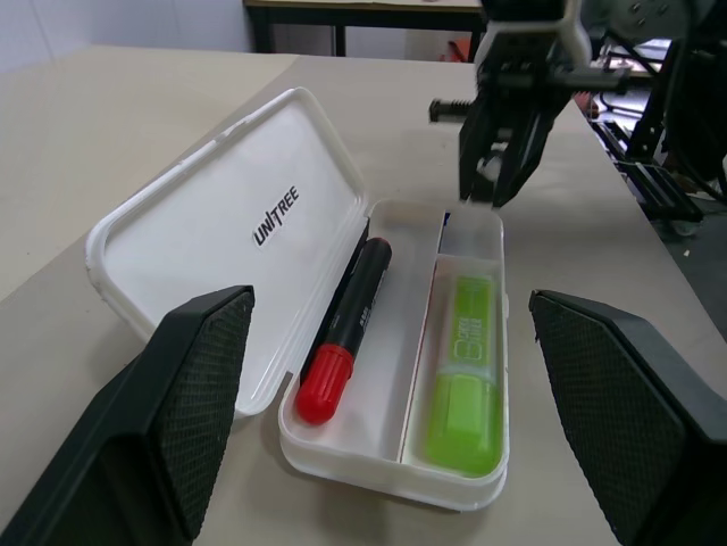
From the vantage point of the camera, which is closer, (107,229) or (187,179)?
(107,229)

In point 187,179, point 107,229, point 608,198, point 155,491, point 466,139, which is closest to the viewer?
point 155,491

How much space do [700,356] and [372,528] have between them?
17.6 cm

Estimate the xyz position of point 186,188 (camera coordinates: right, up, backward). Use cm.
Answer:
(-6.9, 3.4, -17.4)

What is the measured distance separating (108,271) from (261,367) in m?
0.069

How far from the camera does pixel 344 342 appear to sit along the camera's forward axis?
198 millimetres

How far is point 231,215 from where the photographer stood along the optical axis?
0.631 feet

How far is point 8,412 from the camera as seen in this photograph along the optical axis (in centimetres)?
18.7

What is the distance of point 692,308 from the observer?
9.43 inches

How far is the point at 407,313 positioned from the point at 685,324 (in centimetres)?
14.4

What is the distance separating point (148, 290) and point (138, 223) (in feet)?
0.078

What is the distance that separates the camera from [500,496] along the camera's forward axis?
16.1cm

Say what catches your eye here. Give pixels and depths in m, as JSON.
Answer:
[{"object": "marker", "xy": [347, 329], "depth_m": 0.204}]

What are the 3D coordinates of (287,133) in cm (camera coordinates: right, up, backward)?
(-4.2, 8.0, -25.1)

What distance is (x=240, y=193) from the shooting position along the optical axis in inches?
7.93

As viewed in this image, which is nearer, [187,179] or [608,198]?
[187,179]

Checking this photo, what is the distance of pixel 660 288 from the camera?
25.4cm

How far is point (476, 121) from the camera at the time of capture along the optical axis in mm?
251
